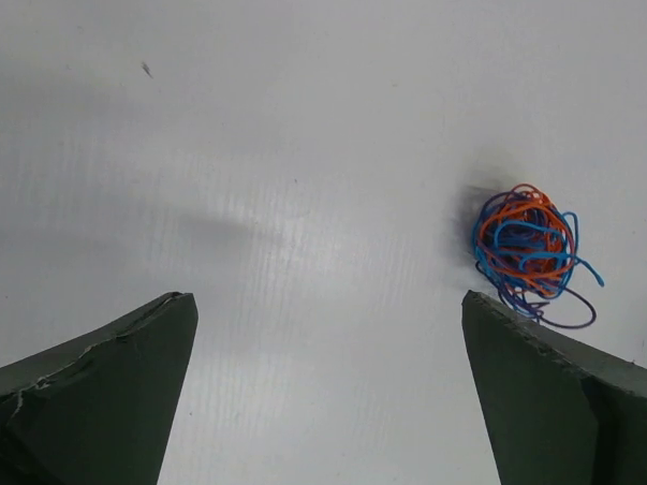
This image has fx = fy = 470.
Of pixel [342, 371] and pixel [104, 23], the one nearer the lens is pixel [104, 23].
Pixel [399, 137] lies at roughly 11.1 inches from the camera.
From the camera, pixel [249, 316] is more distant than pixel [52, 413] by 7.0 inches.
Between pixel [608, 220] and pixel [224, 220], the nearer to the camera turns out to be pixel [224, 220].
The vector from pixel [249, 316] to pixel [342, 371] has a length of 2.8 inches.
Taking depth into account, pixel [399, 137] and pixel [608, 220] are 8.2 inches apart.
